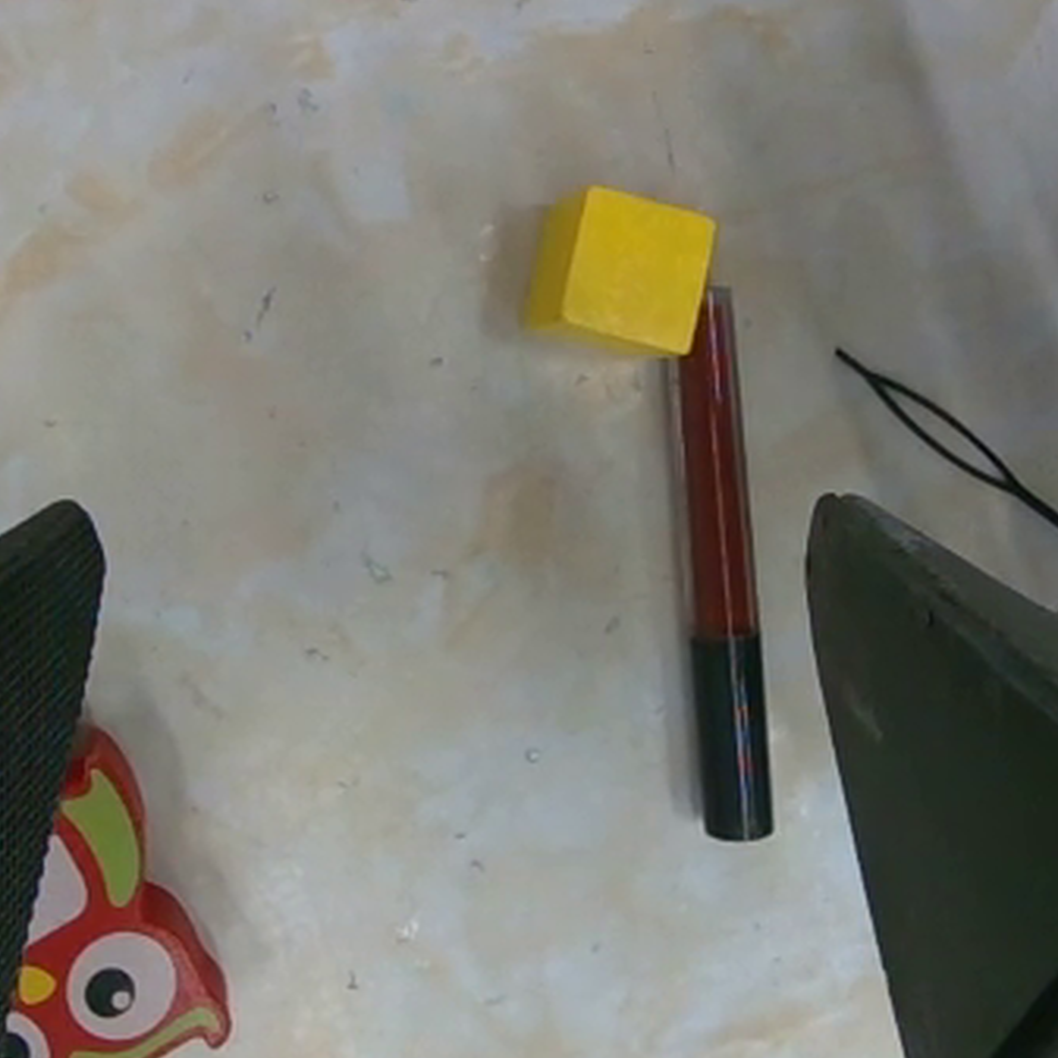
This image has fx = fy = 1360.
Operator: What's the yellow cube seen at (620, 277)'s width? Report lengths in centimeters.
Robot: About 3.0 centimeters.
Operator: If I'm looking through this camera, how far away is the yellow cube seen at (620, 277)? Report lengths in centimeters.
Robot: I'd say 23.8 centimeters.
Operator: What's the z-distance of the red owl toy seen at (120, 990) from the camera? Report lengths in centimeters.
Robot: I'd say 22.2 centimeters.
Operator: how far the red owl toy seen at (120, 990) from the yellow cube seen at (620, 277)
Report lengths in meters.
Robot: Just about 0.146 meters.
